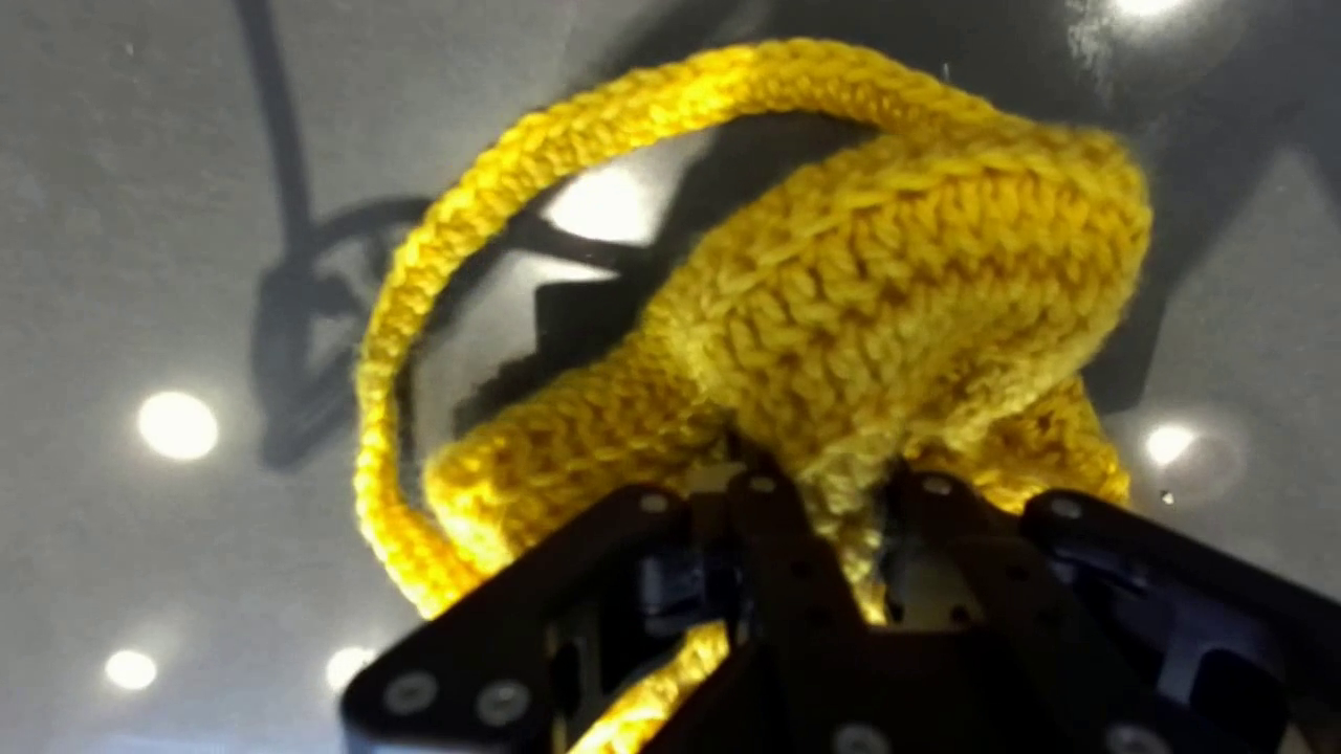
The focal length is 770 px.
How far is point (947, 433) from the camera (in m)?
0.143
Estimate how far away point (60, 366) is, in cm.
18.0
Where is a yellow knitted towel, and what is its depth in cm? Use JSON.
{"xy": [873, 328], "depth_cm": 13.0}
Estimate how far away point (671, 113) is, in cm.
15.3
